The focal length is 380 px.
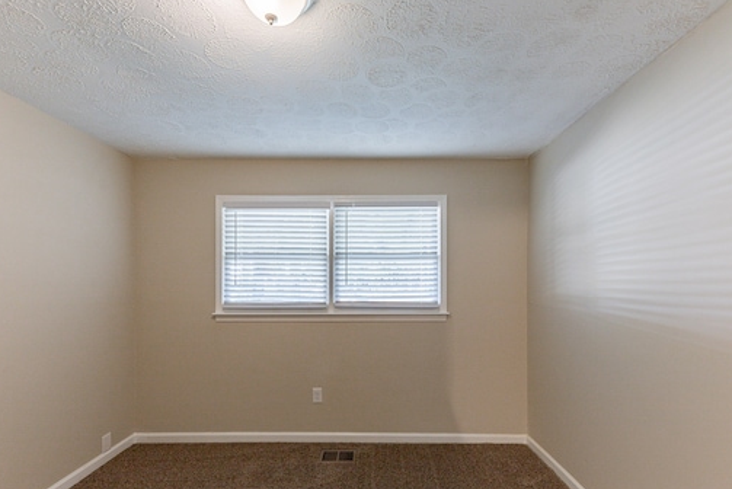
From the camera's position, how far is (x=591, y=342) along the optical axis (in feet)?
7.39

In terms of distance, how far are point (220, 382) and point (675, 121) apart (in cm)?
339

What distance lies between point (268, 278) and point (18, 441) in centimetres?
184

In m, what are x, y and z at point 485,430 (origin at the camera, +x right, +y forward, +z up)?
(1.00, 3.11, -1.57)

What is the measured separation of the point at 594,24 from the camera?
5.20 feet

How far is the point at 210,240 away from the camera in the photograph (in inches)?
126

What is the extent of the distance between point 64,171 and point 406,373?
2.90 metres

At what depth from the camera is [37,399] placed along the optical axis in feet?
6.92

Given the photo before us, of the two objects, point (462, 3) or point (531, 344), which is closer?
point (462, 3)

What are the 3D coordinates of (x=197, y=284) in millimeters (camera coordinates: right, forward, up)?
(-1453, 3167, -353)

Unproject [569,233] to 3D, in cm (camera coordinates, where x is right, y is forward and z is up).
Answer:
(136, 259, 6)

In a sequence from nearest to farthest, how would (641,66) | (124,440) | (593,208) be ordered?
(641,66), (593,208), (124,440)

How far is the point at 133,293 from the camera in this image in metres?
3.12

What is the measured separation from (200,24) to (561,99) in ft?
6.19

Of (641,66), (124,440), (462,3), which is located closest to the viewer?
(462,3)

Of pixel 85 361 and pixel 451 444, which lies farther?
pixel 451 444

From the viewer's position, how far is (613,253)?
2.12m

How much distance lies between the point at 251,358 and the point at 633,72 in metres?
3.15

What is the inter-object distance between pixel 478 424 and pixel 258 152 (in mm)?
2893

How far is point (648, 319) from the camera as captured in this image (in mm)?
1815

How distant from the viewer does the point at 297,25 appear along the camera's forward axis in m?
1.54

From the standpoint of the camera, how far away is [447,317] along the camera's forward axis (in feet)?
10.4

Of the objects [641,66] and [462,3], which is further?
[641,66]
